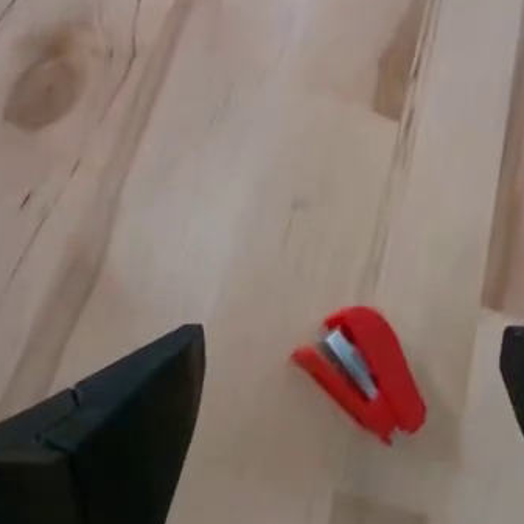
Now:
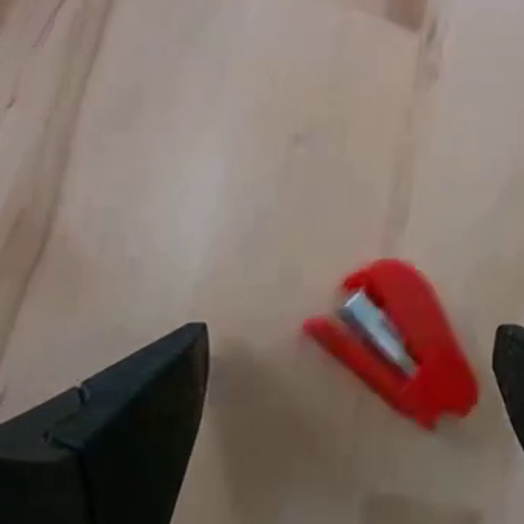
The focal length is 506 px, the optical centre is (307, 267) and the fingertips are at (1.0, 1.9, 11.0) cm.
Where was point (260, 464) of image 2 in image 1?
[247, 465]
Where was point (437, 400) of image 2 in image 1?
[393, 419]
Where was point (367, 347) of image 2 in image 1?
[340, 374]
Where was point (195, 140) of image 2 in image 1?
[216, 201]
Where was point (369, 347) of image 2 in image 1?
[342, 374]
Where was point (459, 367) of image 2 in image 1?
[412, 393]
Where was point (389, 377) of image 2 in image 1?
[356, 399]
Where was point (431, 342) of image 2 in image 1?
[391, 373]
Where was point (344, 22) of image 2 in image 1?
[339, 112]
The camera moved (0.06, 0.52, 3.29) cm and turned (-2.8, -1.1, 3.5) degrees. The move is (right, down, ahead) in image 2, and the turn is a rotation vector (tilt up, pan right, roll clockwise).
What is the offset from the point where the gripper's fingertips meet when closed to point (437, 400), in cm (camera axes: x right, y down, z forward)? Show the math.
Match in image 1: (393, 419)
Lens distortion: small
With the camera's turn undone = (393, 419) rotated by (2.8, 1.1, -3.5) degrees = (410, 387)
Parallax in x = 410 - 437 = -27 px
Pixels from centre = 410 - 307 = 103 px
Depth = (focal length * move right - pixels from centre * move ahead) / parallax = (506 * 0.06 - 103 * 3.29) / (-27) = (30.36 - 338.87) / (-27) = -308.51 / (-27) = 11.4 cm
Right of the camera = (x - centre x) * depth / focal length = (437 - 307) * 11.4 / 506 = 2.9 cm
Down from the camera = (y - centre y) * depth / focal length = (400 - 267) * 11.4 / 506 = 3.0 cm
Offset = (right, down, depth) - fingertips = (2.9, 3.0, 11.4) - (1.0, 1.9, 11.0) = (1.9, 1.1, 0.4) cm
Is that point where the fingertips would close? maybe
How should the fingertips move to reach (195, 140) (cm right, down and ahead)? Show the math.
Match in image 1: (216, 201)
Lens distortion: small
With the camera's turn undone = (216, 201) rotated by (2.8, 1.1, -3.5) degrees = (221, 181)
Parallax in y = 181 - 140 = 41 px
Pixels from centre = 181 - 267 = -86 px
Depth = (focal length * move down - pixels from centre * move ahead) / parallax = (506 * 0.52 - (-86) * 3.29) / 41 = (263.12 - (-282.94)) / 41 = 546.06 / 41 = 13.3 cm
Right of the camera = (x - centre x) * depth / focal length = (195 - 307) * 13.3 / 506 = -2.9 cm
Down from the camera = (y - centre y) * depth / focal length = (140 - 267) * 13.3 / 506 = -3.3 cm
Offset = (right, down, depth) - fingertips = (-2.9, -3.3, 13.3) - (1.0, 1.9, 11.0) = (-3.9, -5.2, 2.3) cm
Is that point where the fingertips would close? no
